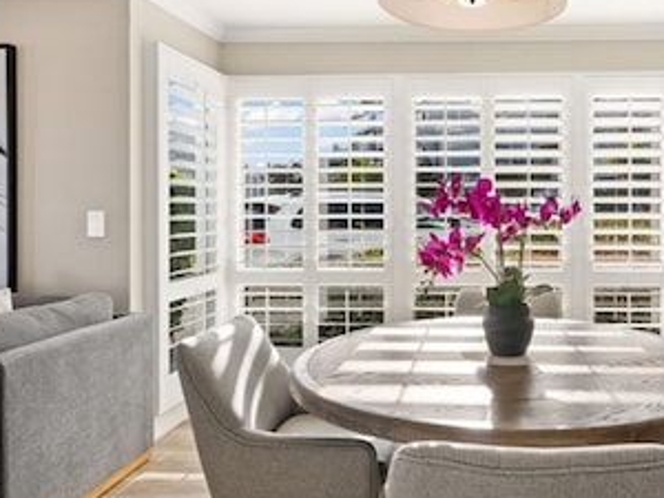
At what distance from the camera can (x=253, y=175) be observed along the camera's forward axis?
4.43m

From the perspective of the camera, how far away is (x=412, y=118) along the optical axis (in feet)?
13.5

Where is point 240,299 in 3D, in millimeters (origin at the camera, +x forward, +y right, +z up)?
(4506, -554, -320)

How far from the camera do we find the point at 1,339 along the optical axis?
2.59m

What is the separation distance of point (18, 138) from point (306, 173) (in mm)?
1547

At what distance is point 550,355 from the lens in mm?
2036

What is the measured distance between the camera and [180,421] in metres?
3.98

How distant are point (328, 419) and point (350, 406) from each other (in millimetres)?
73

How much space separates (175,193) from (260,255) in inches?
32.9

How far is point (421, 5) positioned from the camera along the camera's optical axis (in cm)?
216

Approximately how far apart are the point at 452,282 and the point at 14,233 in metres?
2.39

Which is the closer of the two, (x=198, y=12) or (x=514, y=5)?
(x=514, y=5)

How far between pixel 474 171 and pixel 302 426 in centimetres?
226

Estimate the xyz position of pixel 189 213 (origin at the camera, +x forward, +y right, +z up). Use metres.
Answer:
(3.95, -0.77, 0.21)

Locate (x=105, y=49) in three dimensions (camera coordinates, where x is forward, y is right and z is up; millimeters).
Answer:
(3479, -1081, 995)

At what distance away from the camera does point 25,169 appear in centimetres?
361

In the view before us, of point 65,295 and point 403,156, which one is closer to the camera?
point 65,295

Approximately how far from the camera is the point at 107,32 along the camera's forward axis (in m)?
3.48

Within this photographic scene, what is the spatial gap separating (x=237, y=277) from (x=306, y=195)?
70cm

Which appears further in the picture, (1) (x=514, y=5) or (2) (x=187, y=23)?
(2) (x=187, y=23)

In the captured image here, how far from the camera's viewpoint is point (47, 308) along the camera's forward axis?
2.99 m

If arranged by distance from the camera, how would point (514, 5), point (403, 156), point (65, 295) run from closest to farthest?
point (514, 5)
point (65, 295)
point (403, 156)

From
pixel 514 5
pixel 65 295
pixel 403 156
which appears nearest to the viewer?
pixel 514 5
